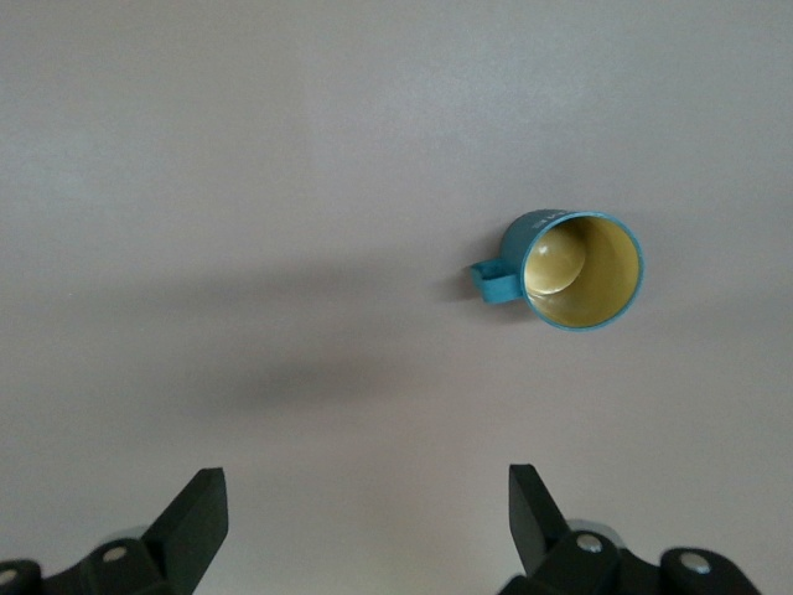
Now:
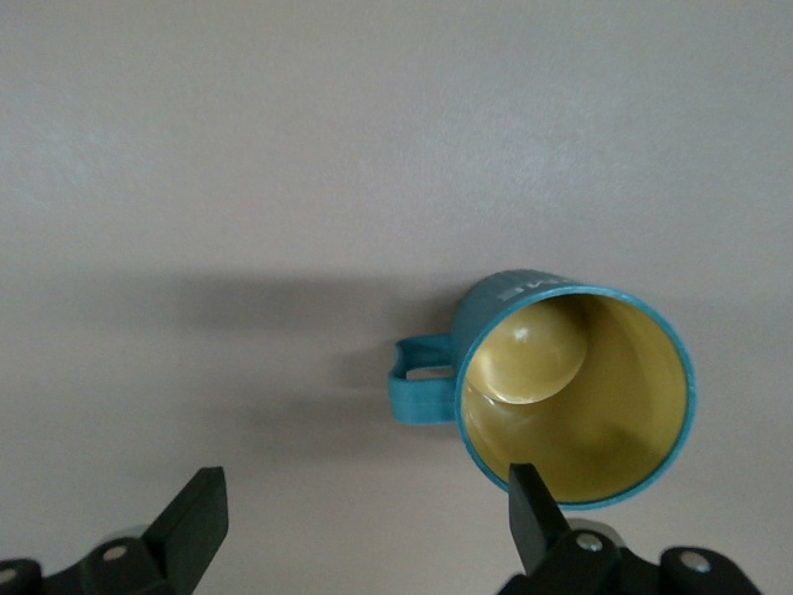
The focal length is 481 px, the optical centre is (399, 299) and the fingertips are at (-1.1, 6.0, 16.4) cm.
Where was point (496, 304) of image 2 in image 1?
[531, 232]
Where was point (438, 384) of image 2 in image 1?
[511, 278]
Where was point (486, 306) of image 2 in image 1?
[525, 235]
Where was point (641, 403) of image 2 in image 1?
[618, 275]
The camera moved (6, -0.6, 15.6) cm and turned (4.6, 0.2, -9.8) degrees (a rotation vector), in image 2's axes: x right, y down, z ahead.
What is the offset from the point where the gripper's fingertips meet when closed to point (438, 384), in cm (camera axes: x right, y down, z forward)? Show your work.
In image 1: (511, 278)
Lens distortion: small
With the camera's turn undone = (511, 278) rotated by (-4.6, -0.2, 9.8) degrees = (508, 336)
Disparity in x = 508 - 438 = 70 px
Pixels from centre = 508 - 399 = 109 px
Depth = (focal length * move right - pixels from centre * move ahead) / disparity = (481 * 6 - 109 * 15.6) / 70 = (2886 - 1700.4) / 70 = 1185.6 / 70 = 16.9 cm
Right of the camera = (x - centre x) * depth / focal length = (438 - 399) * 16.9 / 481 = 1.4 cm
Down from the camera = (y - centre y) * depth / focal length = (384 - 299) * 16.9 / 481 = 3.0 cm
Offset = (right, down, depth) - fingertips = (1.4, 3.0, 16.9) - (-1.1, 6.0, 16.4) = (2.5, -3.0, 0.5) cm
Between the fingers? no
